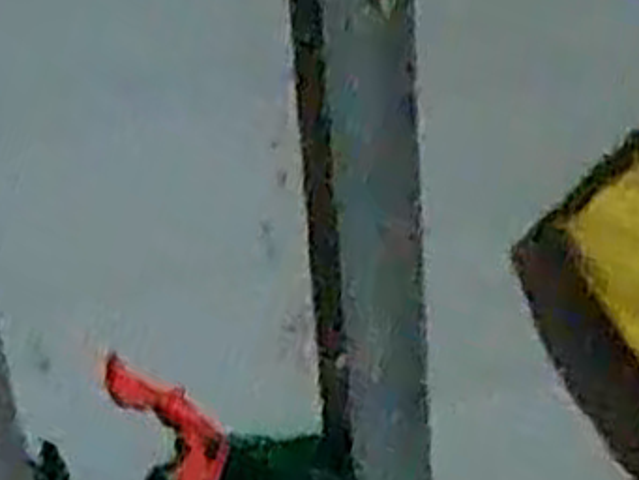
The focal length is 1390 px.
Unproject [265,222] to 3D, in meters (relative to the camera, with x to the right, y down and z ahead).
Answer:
(-0.025, -0.008, 0.642)

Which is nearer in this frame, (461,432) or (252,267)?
(252,267)

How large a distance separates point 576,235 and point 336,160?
13.7 cm

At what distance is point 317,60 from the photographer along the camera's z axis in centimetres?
58.6

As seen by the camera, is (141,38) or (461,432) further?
(461,432)

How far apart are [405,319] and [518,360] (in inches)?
4.35

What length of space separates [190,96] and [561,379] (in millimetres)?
270

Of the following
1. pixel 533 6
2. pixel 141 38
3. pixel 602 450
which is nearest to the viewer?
pixel 141 38

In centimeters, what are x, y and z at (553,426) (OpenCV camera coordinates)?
(13.0, 10.4, 76.7)

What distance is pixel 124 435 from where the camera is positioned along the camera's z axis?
2.230ft

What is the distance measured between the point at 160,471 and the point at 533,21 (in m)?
0.292

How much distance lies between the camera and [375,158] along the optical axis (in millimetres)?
614

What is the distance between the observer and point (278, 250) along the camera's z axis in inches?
25.56

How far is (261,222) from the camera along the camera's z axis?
641 mm

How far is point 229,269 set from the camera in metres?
0.657

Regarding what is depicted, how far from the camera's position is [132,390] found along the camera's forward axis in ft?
2.211

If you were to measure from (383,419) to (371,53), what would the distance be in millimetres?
210

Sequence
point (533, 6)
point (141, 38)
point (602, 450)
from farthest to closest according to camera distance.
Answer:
1. point (602, 450)
2. point (533, 6)
3. point (141, 38)

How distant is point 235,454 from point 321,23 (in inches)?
9.14

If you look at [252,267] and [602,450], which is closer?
[252,267]

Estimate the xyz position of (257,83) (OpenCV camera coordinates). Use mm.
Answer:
(-27, -68, 605)

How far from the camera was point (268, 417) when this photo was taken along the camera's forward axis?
688 mm

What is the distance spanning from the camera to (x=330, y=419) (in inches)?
27.56
